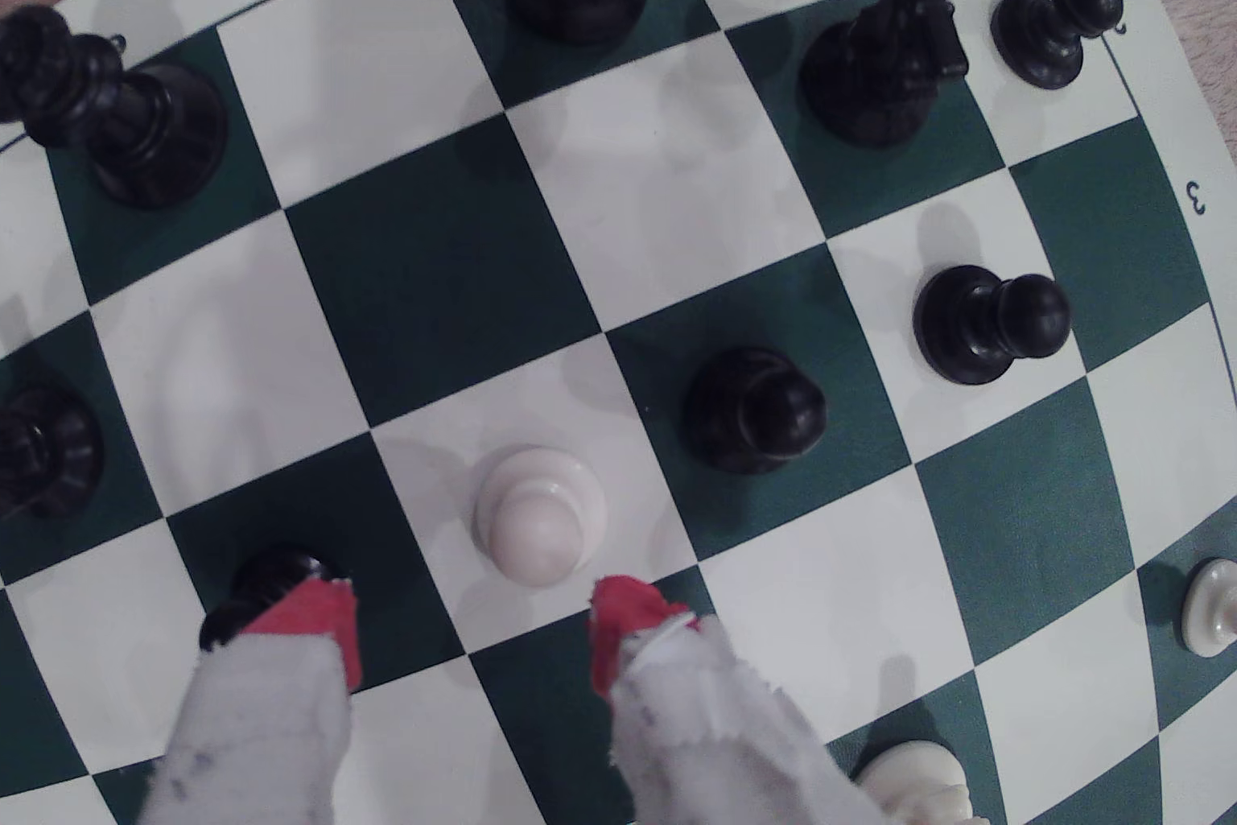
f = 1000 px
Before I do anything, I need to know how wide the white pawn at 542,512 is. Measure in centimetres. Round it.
2 centimetres

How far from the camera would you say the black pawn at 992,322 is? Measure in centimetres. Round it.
12 centimetres

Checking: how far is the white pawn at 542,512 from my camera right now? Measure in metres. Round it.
0.14 metres

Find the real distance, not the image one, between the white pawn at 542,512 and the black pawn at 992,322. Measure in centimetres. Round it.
7 centimetres

